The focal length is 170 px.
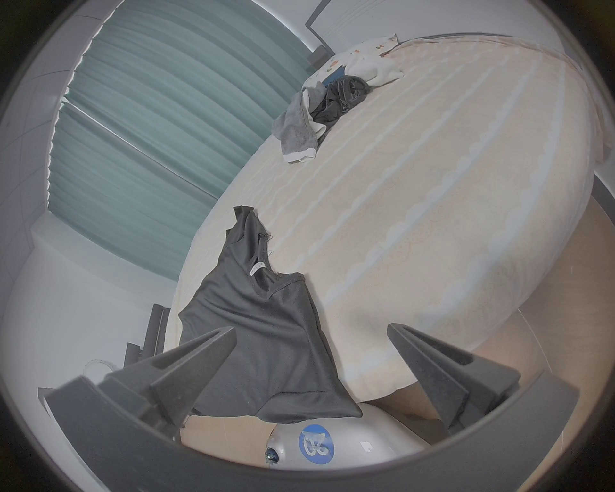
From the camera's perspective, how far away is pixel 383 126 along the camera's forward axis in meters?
0.24

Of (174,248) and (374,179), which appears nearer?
(374,179)

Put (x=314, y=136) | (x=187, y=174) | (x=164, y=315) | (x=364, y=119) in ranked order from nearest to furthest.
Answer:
(x=364, y=119) < (x=314, y=136) < (x=187, y=174) < (x=164, y=315)

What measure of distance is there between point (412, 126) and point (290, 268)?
0.958ft

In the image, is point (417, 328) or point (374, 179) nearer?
point (417, 328)

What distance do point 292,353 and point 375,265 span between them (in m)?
0.14

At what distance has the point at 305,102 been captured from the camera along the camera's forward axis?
13.40 inches

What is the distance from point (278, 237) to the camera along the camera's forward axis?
12.22 inches

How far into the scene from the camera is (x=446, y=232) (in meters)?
0.12

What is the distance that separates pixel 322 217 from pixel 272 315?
15.9 centimetres

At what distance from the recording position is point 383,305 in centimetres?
13.4

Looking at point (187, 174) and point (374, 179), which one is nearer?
point (374, 179)

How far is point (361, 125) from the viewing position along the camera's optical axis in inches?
11.54

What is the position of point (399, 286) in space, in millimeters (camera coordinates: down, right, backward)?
(35, 80, -131)

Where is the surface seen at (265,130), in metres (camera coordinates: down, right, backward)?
(-1.097, -0.399, -1.352)

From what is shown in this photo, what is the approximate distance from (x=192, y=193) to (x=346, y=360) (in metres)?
2.00

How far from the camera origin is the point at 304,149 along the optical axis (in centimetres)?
37.8

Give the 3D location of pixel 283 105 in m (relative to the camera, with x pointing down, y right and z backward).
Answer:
(-1.303, -0.224, -1.247)

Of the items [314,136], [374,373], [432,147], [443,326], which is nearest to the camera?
[443,326]

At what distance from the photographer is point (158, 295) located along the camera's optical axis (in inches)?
73.09

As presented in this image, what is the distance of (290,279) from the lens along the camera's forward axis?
0.21 m

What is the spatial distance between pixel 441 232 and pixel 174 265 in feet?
9.40

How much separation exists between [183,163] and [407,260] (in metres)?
1.94
